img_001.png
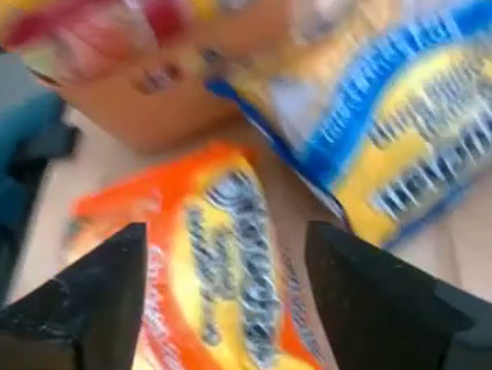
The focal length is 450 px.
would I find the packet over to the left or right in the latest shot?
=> Right.
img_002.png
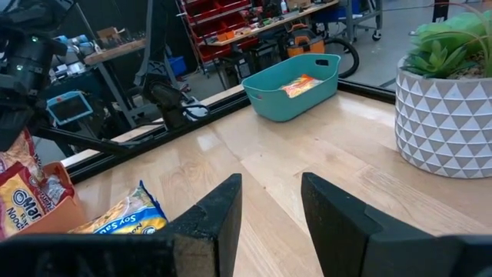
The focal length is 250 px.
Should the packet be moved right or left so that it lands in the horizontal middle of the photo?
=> Right.
